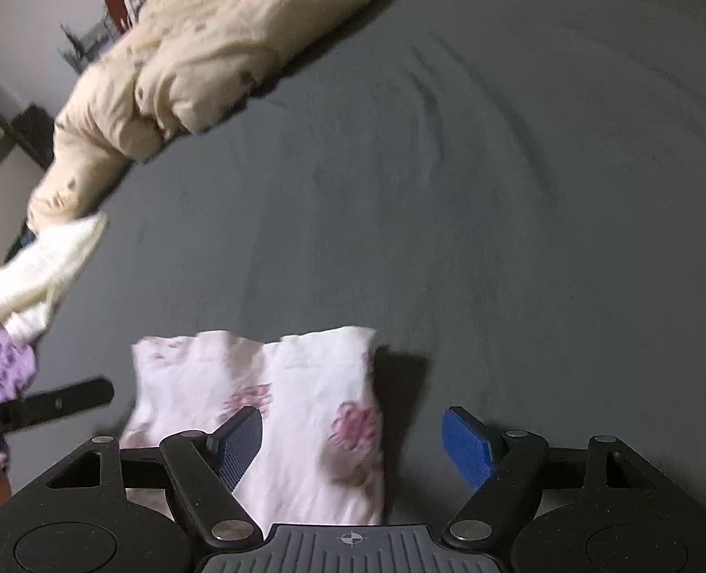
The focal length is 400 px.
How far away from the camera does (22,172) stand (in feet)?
5.553

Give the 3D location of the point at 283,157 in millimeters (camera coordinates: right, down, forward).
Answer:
(-69, -130, 391)

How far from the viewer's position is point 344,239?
277 millimetres

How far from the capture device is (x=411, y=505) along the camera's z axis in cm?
15.8

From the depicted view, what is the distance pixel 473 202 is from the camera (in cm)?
24.3

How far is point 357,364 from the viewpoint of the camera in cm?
18.4

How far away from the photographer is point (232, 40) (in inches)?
19.11

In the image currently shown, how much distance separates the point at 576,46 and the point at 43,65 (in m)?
2.492

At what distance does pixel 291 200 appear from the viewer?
33.7cm

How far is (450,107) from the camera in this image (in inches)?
12.40

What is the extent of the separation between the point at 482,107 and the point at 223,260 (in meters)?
0.250

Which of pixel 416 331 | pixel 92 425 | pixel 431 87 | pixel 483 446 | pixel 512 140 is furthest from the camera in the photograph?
pixel 431 87

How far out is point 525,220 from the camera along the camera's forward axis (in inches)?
8.54

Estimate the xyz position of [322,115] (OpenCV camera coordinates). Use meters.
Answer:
(-0.032, -0.183, 0.409)

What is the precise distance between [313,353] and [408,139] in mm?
202

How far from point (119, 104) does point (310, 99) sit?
37.5cm

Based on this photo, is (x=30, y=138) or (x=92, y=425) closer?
(x=92, y=425)

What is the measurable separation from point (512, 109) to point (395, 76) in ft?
0.536

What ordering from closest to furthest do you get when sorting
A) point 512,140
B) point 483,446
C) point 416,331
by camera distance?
point 483,446, point 416,331, point 512,140

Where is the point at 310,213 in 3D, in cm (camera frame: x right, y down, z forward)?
(-3.3, -5.7, 31.3)

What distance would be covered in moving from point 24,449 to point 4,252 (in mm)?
1885

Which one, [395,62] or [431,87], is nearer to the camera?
[431,87]

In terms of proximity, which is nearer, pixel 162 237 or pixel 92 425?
pixel 92 425
